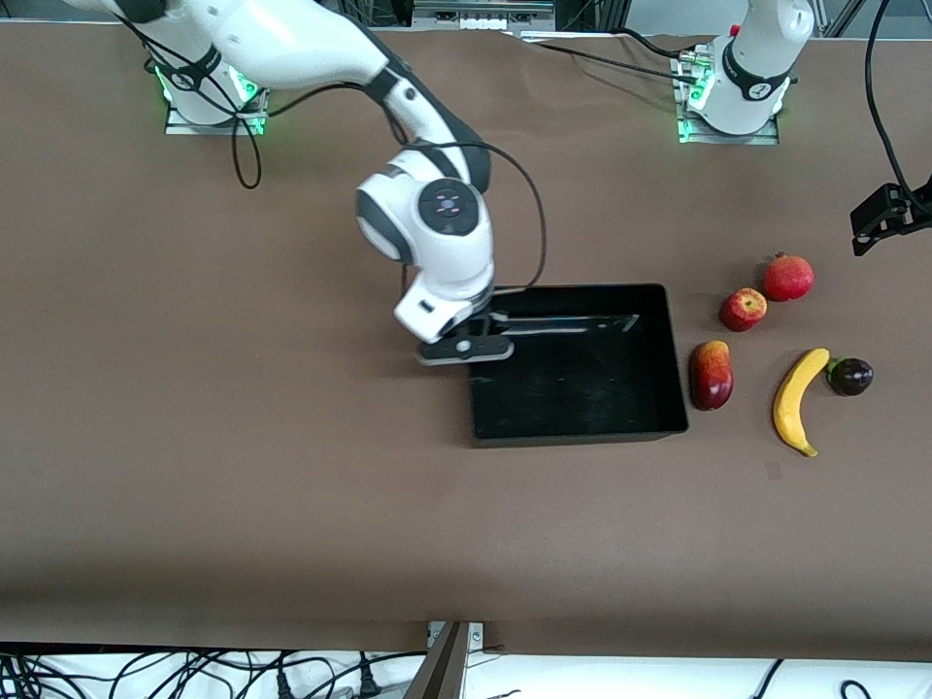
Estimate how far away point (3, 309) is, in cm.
113.8
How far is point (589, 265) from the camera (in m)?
1.169
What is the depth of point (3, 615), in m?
0.970
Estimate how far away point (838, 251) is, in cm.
117.1
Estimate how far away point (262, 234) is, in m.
1.187
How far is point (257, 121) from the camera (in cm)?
126.7
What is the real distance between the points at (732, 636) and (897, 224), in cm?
65.3
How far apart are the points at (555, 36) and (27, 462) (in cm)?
127.5
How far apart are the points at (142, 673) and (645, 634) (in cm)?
76.2
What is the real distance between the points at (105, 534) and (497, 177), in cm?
91.8
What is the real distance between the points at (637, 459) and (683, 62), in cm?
83.4
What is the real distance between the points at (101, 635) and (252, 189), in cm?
79.8
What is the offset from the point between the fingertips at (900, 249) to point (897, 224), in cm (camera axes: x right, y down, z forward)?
-4.4, -1.5, -6.0
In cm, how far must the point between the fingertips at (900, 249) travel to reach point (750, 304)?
38.0
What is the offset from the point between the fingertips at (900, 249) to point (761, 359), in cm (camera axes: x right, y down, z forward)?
4.1, 12.7, 41.4
